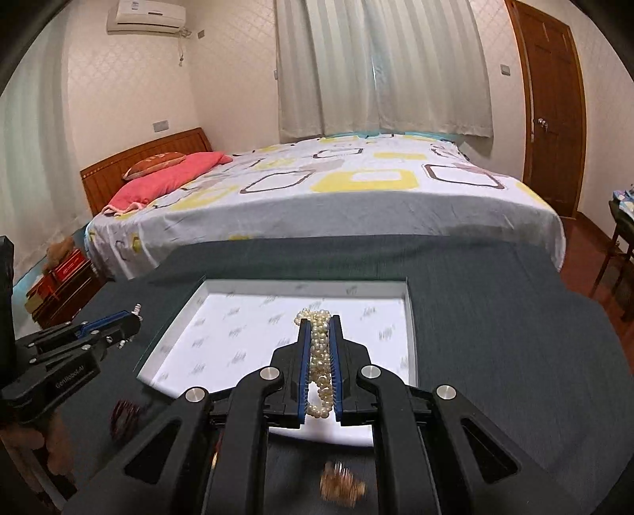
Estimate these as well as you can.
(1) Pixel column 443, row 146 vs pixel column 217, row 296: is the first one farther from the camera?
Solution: yes
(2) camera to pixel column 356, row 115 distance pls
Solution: about 1.52m
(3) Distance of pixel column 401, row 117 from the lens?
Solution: about 1.43m
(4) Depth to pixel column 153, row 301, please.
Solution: about 0.40m
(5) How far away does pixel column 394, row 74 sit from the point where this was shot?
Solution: about 1.25m
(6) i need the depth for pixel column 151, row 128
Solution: about 1.39m
